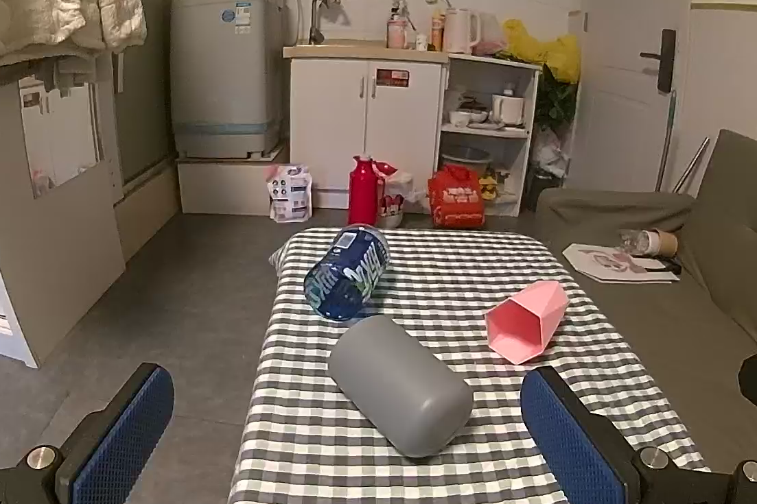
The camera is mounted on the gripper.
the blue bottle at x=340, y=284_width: 6 cm
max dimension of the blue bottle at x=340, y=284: 12 cm
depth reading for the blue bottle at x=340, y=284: 42 cm
